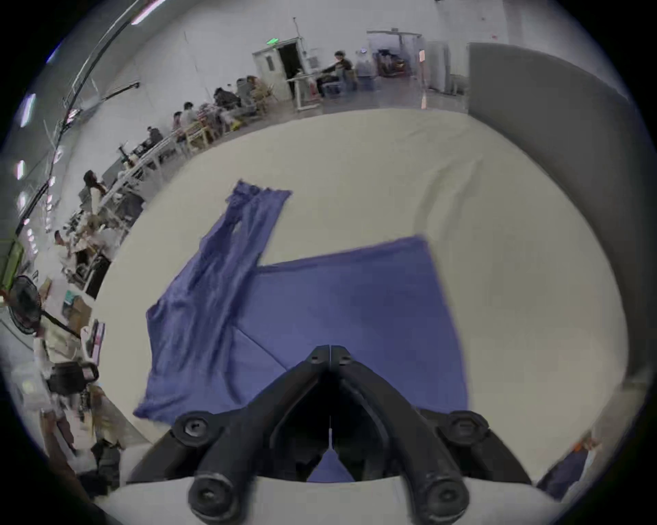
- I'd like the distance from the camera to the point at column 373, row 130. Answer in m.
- Approximately 0.584 meters
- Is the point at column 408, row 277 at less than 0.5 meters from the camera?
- Yes
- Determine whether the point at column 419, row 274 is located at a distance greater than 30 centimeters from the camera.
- No
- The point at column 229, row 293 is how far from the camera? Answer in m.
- Approximately 0.304 meters
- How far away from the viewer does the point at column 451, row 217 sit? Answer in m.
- Approximately 0.301 meters
